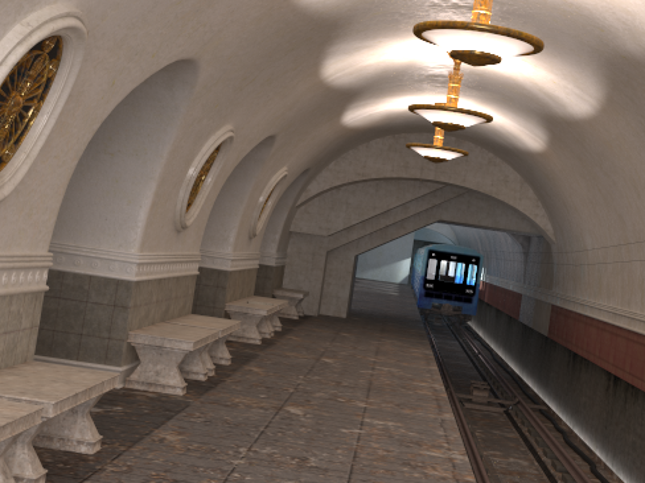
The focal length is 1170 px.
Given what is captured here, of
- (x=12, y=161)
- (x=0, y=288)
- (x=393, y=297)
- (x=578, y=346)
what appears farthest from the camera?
(x=393, y=297)

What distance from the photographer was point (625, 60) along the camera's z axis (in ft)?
35.0

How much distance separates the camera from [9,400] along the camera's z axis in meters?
6.54

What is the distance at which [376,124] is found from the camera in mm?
20687

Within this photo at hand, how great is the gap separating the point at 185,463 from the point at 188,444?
0.71 meters

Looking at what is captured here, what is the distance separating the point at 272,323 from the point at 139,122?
9.62m

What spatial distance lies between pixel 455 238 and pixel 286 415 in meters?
49.3

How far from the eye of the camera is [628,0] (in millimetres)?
9030

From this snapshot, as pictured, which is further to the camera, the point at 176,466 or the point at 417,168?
the point at 417,168

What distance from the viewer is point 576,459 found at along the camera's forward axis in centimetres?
1687

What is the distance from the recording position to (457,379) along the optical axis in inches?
1072

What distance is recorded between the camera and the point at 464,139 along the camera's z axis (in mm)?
22883

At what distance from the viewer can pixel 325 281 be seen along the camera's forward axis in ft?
84.4

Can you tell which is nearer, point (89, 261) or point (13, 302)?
point (13, 302)

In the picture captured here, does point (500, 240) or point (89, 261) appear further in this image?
point (500, 240)

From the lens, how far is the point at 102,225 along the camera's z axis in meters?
10.8

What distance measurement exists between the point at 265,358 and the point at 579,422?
6697 millimetres

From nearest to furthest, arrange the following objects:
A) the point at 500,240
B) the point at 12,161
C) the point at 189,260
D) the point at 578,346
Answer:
the point at 12,161
the point at 189,260
the point at 578,346
the point at 500,240

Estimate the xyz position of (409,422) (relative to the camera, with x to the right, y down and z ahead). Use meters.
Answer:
(0.82, 1.70, 11.07)

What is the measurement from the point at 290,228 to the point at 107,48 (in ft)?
55.3

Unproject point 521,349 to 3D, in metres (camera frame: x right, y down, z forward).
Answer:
(4.94, 2.67, 29.04)

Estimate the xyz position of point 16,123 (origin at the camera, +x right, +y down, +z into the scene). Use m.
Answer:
(-1.71, -0.67, 6.68)

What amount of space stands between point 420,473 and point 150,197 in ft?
12.4
